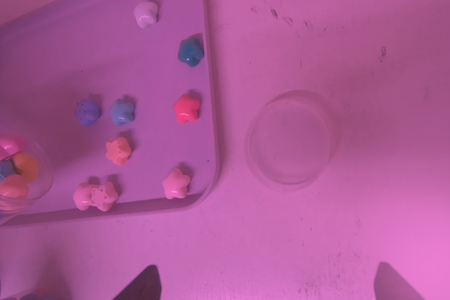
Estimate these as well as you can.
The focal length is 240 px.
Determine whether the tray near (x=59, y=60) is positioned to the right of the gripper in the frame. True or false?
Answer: false
